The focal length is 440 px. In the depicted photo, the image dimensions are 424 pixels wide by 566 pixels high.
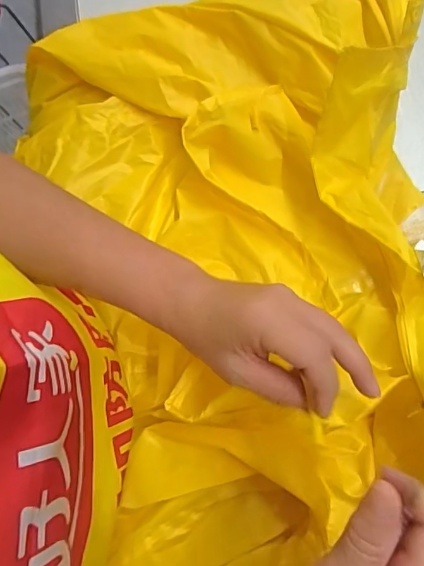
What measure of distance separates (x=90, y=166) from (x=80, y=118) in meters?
0.05

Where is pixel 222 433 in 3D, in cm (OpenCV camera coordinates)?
(1.4, 11.6, 37.6)

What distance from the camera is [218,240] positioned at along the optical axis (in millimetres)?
451

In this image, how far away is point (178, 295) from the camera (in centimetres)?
28.5

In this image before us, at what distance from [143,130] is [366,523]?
1.318 feet

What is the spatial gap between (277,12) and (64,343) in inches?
14.95

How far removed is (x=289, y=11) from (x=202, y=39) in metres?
0.10

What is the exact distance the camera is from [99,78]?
451mm

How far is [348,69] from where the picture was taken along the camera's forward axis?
0.32m

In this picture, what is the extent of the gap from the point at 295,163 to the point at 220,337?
9.25 inches

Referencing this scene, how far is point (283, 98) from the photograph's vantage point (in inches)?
16.69

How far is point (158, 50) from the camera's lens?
0.46m

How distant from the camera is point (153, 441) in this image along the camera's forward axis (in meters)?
0.40

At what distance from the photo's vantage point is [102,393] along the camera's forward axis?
0.32 m

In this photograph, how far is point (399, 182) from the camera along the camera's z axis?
40.6cm

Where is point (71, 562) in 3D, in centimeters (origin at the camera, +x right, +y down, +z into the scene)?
(-6.7, 13.7, 25.6)

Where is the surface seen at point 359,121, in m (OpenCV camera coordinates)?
(0.138, -0.152, 0.368)

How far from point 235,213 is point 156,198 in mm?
92
